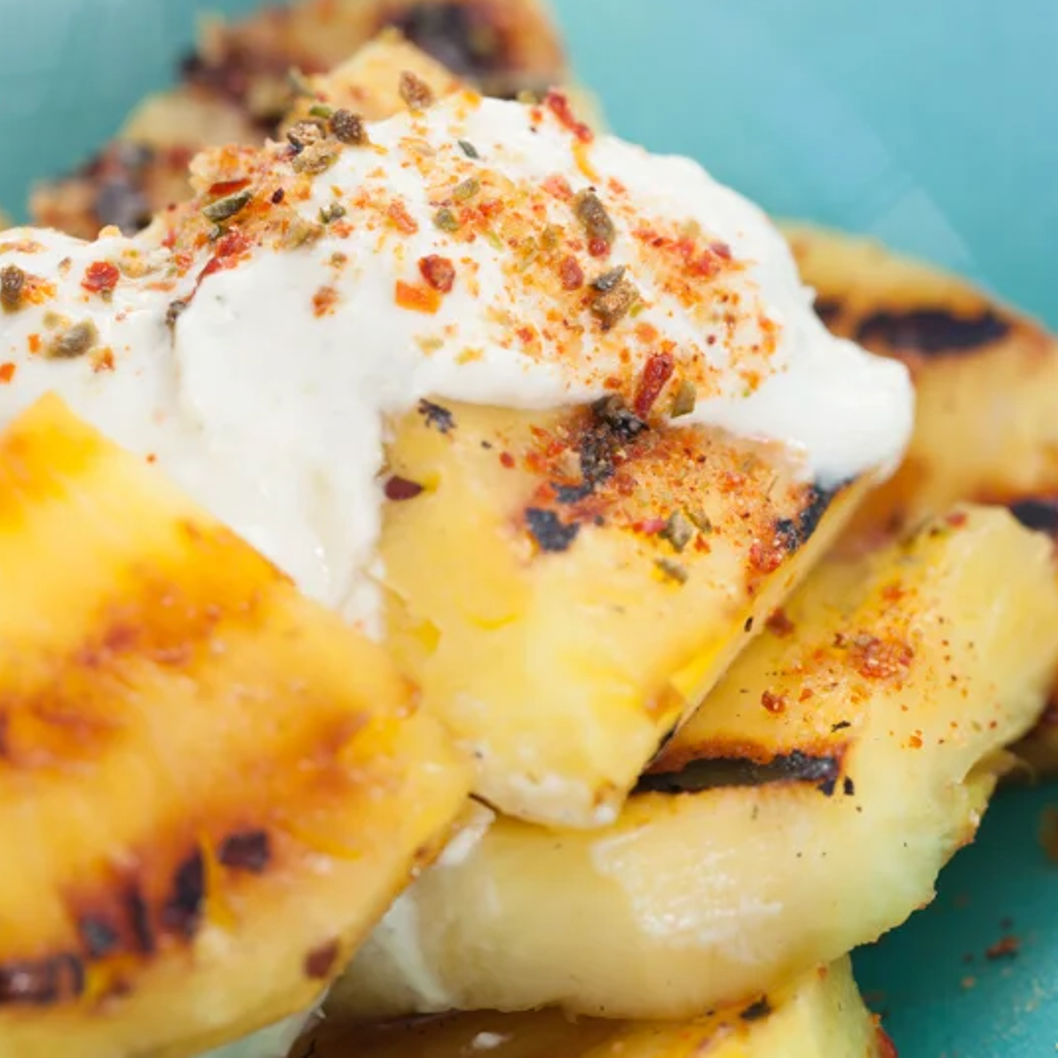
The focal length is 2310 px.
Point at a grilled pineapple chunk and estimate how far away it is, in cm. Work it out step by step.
Location: (756, 804)
Opposite edges: (352, 1017), (1057, 595)
Span in the image = sqrt((1057 - 352)^2 + (1017 - 595)^2) = 822 px
Physical span: about 5.5 cm
Depth = focal length * physical span / span in the image = 2310 * 5.5 / 822 = 15.5 cm
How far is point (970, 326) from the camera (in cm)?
20.0
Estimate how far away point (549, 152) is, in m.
0.171
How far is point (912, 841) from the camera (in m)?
0.157
